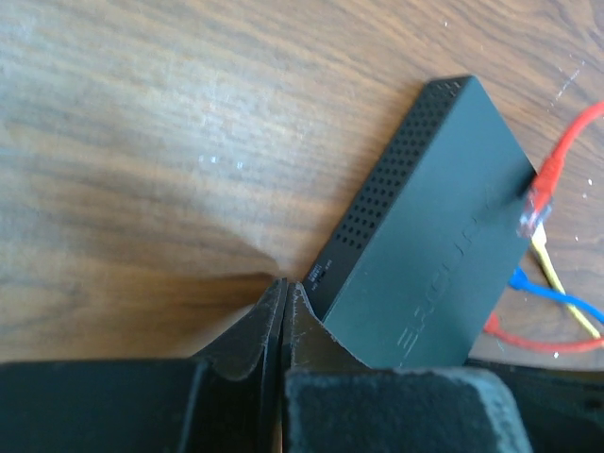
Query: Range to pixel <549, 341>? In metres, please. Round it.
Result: About 0.29 m from the camera.
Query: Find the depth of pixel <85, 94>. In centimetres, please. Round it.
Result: I'd say 11 cm.
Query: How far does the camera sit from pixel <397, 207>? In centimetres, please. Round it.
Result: I'd say 15 cm.
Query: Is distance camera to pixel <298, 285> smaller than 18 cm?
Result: Yes
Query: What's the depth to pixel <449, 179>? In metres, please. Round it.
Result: Approximately 0.16 m.
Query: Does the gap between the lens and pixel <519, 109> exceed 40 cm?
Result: No
